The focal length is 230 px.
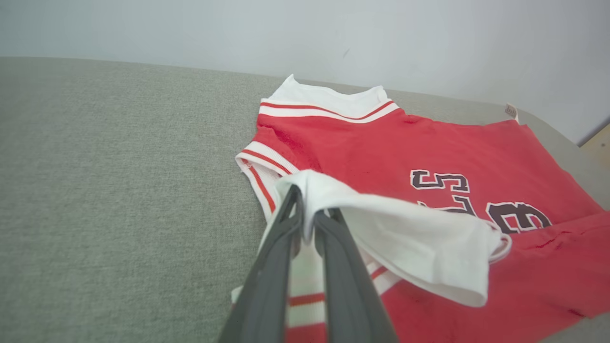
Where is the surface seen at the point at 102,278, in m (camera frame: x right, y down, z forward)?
(-0.105, 0.050, 0.115)

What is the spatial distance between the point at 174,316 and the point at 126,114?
0.177 metres

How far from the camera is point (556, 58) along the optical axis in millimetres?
597

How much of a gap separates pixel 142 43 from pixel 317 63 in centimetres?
32.7

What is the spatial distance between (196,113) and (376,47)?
43.6 cm

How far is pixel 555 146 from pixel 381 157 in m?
0.415

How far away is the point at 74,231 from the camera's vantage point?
0.125m

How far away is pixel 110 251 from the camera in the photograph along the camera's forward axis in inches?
4.87

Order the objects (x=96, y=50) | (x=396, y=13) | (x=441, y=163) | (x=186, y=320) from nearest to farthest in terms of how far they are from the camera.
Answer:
1. (x=186, y=320)
2. (x=441, y=163)
3. (x=96, y=50)
4. (x=396, y=13)

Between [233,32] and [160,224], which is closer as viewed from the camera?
[160,224]

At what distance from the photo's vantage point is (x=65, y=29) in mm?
352

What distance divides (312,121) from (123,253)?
179 mm

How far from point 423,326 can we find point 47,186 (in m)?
0.244

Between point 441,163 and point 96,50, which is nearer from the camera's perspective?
point 441,163

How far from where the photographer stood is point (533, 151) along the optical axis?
29.7 centimetres

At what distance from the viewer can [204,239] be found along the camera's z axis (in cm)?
13.9

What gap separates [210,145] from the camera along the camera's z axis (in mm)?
191

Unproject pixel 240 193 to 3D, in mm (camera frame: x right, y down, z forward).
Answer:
(-46, 8, 165)

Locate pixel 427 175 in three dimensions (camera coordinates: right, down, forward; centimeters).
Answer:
(11.9, -0.7, 22.4)

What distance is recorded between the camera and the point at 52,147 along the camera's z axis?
0.158 m

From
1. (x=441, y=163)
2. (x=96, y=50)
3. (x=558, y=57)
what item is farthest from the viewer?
(x=558, y=57)

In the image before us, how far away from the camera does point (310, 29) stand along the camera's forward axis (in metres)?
0.439

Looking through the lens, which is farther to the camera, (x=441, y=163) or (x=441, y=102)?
(x=441, y=102)
